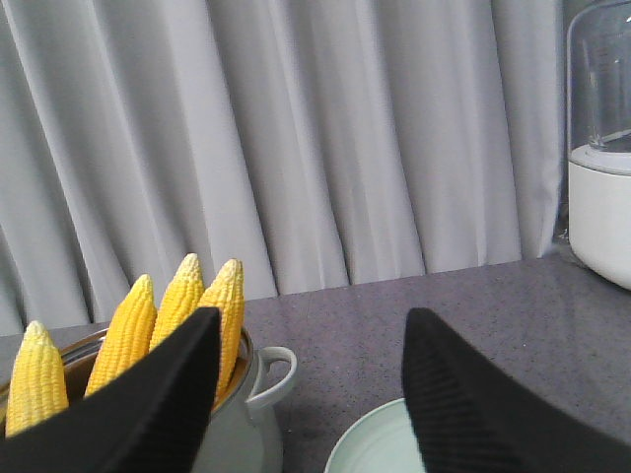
Operator: If the corn were dragged vertically to the bottom of the photo, would the bottom-left quarter contain it?
a: no b: yes
Robot: b
Operator: To nudge the corn with the gripper, which way should the gripper head, left or right, from the camera's view?
a: left b: right
Robot: a
